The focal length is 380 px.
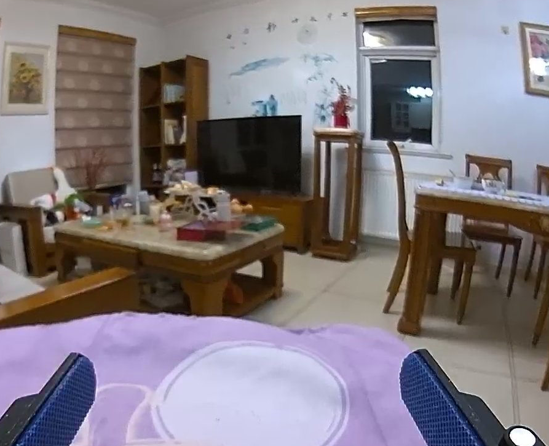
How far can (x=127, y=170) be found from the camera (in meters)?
4.229

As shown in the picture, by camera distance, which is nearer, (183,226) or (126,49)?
(183,226)

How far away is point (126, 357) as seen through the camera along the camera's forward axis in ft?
1.034

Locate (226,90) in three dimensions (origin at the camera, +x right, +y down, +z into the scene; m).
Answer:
(-0.520, -1.507, 4.129)

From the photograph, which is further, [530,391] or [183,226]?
[183,226]

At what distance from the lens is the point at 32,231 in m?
2.452

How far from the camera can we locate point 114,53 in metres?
3.869

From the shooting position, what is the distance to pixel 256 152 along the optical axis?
11.904 feet

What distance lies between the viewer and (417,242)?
1.842 meters

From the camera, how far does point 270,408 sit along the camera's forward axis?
261 millimetres

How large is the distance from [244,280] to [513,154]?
2.587 m

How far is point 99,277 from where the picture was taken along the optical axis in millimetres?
993

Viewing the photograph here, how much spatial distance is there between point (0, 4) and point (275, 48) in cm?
291.7

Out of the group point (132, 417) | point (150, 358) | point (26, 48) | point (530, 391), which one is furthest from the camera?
point (26, 48)

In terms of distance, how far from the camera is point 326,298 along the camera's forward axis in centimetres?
239.8

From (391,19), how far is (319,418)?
3865 mm

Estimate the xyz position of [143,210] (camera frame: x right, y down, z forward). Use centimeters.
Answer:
(-88.8, -9.7, 249.4)

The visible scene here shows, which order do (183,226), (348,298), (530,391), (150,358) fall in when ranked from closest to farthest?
(150,358) < (530,391) < (183,226) < (348,298)

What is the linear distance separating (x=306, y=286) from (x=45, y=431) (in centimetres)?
258.6

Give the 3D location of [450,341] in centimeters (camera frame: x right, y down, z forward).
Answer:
(96.6, 61.5, 184.3)

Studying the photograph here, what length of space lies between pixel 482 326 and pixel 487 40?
2.535 meters

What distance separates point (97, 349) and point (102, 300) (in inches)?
27.76
